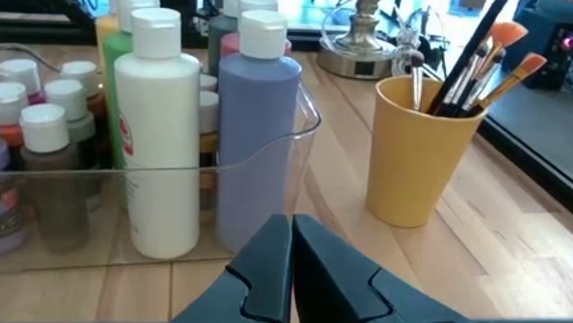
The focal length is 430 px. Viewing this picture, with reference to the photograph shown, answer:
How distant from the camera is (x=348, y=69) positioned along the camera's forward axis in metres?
0.65

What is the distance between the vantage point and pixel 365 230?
353mm

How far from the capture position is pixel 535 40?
329.5 centimetres

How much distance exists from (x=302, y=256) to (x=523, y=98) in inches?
136.32

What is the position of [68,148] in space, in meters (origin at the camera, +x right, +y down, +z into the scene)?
(-0.139, -0.008, 0.264)

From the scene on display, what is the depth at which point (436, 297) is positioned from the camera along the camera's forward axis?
301mm

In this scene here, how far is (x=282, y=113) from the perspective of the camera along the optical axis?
253 mm

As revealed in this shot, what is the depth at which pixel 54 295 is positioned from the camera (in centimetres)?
26.3

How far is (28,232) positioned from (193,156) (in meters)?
0.11

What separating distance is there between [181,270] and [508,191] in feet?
1.05

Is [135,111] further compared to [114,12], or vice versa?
[114,12]

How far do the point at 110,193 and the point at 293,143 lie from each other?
115mm

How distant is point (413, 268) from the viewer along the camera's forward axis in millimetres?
323

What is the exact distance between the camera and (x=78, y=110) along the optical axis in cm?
29.0

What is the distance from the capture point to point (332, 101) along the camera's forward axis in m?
0.58

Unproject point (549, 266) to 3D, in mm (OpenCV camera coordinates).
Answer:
(202, 81, 340)

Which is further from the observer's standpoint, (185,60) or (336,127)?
(336,127)

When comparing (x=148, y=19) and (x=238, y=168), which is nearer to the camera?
(x=148, y=19)

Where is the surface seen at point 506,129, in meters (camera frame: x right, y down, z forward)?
(0.255, -0.038, 0.514)

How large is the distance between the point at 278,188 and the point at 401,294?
0.21 meters

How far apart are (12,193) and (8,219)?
0.072ft

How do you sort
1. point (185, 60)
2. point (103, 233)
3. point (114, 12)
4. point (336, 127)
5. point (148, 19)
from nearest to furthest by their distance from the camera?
point (148, 19) → point (185, 60) → point (103, 233) → point (114, 12) → point (336, 127)

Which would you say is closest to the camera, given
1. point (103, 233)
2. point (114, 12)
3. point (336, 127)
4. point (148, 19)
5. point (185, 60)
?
point (148, 19)
